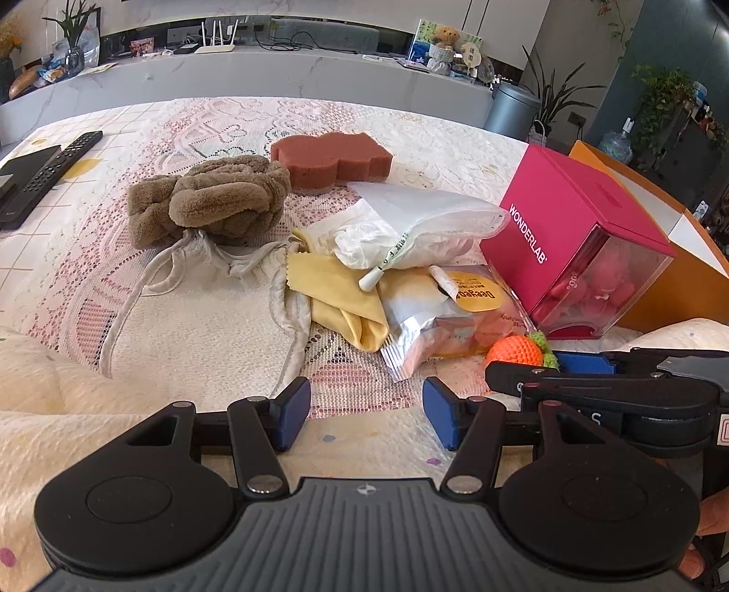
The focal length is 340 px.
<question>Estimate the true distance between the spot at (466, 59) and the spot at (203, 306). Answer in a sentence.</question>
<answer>That's roughly 1983mm.</answer>
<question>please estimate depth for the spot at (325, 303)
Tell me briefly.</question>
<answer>Close to 210mm.</answer>
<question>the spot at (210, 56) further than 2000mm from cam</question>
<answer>Nope.</answer>
